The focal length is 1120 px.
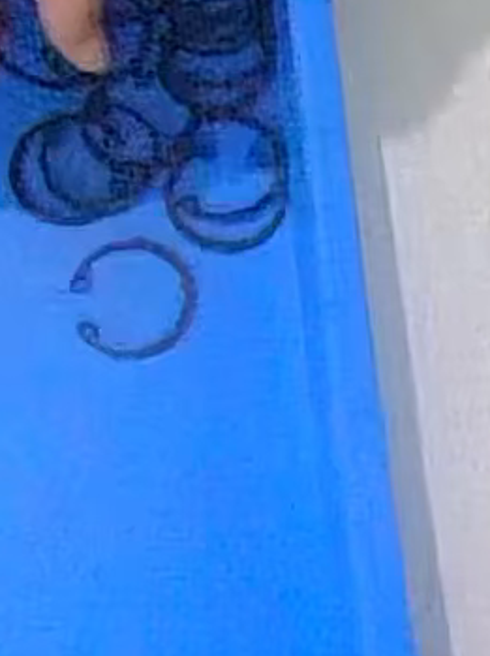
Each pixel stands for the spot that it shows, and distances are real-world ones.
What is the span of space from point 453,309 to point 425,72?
7.9 cm

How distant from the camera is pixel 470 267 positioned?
0.325m

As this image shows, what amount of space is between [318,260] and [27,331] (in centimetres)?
8.6

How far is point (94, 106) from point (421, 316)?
118 mm

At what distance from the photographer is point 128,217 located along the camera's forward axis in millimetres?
328

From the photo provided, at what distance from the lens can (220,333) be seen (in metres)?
0.321

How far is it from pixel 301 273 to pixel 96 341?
6.2 centimetres

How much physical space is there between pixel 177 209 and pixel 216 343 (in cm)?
4.2

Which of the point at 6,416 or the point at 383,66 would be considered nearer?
the point at 6,416

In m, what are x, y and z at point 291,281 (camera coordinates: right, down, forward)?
(0.013, -0.014, 0.324)

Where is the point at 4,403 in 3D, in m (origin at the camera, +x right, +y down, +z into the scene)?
(-0.067, 0.021, 0.309)

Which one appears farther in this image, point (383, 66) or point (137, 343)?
point (383, 66)

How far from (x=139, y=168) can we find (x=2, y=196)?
0.136ft

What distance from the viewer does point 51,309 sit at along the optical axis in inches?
12.52

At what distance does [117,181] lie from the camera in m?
0.332

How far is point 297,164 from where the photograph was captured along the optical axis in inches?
13.16

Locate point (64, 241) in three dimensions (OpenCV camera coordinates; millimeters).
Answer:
(-53, -25, 325)

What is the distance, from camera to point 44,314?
0.317m

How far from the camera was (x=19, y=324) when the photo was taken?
315 millimetres

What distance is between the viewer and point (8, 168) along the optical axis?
333 millimetres
